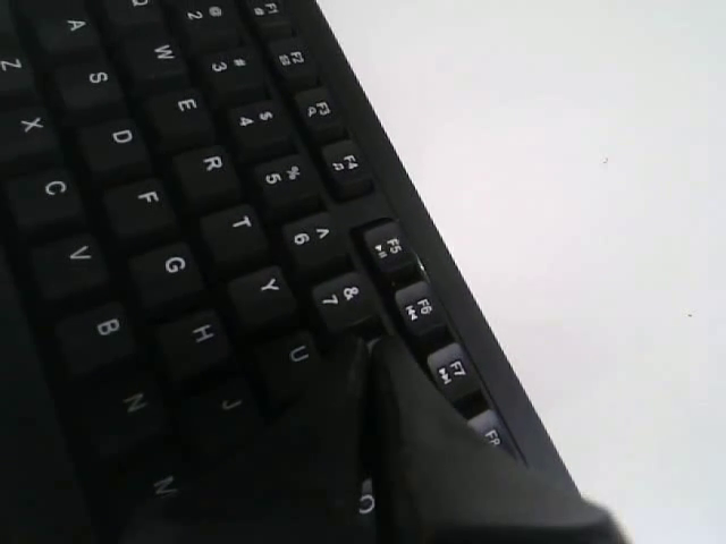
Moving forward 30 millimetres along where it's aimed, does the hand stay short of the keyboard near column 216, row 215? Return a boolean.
True
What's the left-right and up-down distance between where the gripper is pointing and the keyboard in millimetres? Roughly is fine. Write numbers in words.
Left forty millimetres / up thirty millimetres.
